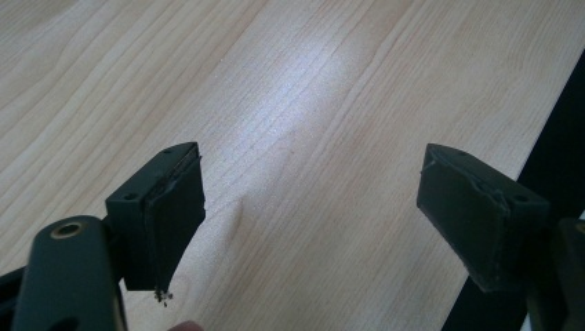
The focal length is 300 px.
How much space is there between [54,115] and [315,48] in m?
0.137

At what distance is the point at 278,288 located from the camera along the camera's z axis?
131mm

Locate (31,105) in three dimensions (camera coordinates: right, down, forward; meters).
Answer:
(-0.132, -0.030, 0.150)

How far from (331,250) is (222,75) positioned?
10.3 cm

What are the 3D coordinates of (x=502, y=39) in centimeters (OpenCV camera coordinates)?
(11.4, -6.9, 16.2)

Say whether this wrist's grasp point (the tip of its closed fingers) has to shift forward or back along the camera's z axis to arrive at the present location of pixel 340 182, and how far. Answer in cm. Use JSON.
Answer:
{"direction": "forward", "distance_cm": 3.4}

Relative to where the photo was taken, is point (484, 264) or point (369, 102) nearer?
point (484, 264)

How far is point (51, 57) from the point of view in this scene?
15.7 centimetres

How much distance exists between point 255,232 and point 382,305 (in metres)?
0.064

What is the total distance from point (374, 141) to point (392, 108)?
0.067ft

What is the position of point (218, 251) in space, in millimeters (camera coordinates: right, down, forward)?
(-33, 38, 134)

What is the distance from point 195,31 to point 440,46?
0.435ft

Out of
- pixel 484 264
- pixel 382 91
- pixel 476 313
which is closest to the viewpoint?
pixel 484 264

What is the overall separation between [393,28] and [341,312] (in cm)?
14.6

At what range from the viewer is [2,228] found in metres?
0.135

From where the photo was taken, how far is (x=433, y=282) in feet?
0.433

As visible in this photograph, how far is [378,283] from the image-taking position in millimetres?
132

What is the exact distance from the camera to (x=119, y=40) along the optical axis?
0.159 metres

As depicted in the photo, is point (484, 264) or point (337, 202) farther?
point (337, 202)

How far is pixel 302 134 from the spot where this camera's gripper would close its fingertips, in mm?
41

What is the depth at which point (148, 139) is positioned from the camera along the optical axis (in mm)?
146

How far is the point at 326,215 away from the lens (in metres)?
0.138

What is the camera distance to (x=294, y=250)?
13.4 cm

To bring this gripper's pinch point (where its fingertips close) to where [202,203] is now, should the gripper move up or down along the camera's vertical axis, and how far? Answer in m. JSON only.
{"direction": "down", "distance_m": 0.018}

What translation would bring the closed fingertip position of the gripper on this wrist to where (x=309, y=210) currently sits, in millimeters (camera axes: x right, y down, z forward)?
(3, 25, 31)

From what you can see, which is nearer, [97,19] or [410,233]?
[410,233]

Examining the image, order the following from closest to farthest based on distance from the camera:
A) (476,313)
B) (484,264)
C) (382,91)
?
(484,264) → (476,313) → (382,91)
